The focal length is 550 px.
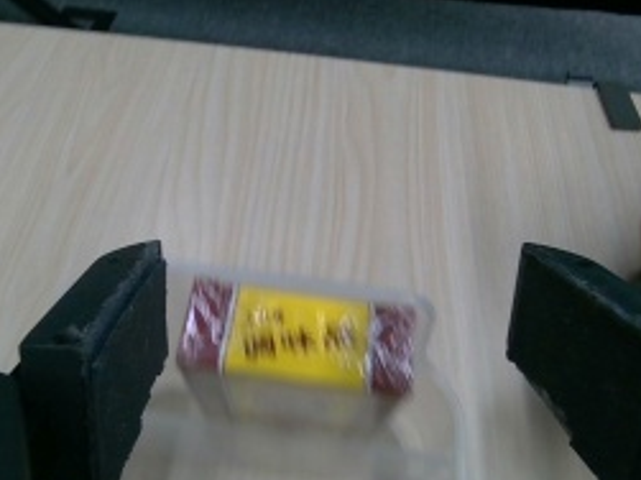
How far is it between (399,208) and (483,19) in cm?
145.6

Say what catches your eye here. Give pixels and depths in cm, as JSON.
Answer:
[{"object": "small yellow-and-red box", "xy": [300, 345], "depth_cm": 13.4}]

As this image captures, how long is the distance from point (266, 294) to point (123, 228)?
7.37 inches

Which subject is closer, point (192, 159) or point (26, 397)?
point (26, 397)

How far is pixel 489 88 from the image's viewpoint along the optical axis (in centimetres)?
39.5

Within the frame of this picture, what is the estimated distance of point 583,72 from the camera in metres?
1.492

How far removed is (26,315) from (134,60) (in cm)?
20.1

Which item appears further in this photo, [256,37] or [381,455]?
[256,37]

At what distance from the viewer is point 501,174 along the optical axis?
1.145 feet

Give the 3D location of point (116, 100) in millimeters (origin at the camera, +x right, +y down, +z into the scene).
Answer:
(-135, -92, 357)

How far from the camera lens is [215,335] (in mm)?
135

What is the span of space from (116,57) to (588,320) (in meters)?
0.377

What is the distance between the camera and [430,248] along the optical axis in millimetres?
312

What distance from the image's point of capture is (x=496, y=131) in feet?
1.215

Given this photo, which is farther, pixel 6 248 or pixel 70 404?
pixel 6 248

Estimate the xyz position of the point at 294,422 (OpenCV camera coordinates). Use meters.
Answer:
(-0.008, 0.057, 0.171)

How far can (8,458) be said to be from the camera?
0.053m

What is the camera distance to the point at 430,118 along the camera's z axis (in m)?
0.372
